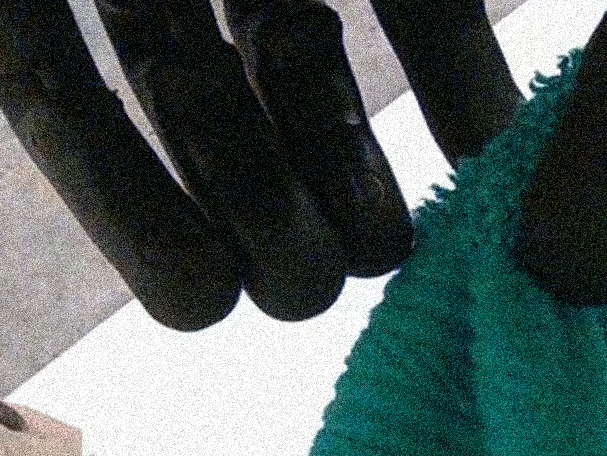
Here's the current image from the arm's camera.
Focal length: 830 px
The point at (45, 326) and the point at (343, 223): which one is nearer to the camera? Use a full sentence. In this photo, of the point at (45, 326) and the point at (343, 223), the one closer to the camera is the point at (343, 223).
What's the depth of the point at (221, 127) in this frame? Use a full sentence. From where the picture was taken, the point at (221, 127) is about 12.1 cm away.
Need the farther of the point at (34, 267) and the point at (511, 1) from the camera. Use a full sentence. Between the point at (511, 1) and the point at (34, 267), the one that lies farther from the camera is the point at (511, 1).
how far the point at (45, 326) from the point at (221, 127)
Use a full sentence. Between the point at (45, 326) and the point at (221, 127), the distance is 51.7 cm.
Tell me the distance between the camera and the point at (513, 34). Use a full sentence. From where the picture was taken, the point at (513, 34) is about 65.1 cm away.
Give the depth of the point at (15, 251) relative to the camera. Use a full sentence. The point at (15, 251) appears at a camera distance of 58.5 cm.
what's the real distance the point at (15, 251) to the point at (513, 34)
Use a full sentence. distance from the point at (15, 251) to the point at (513, 34) is roughly 40.2 cm
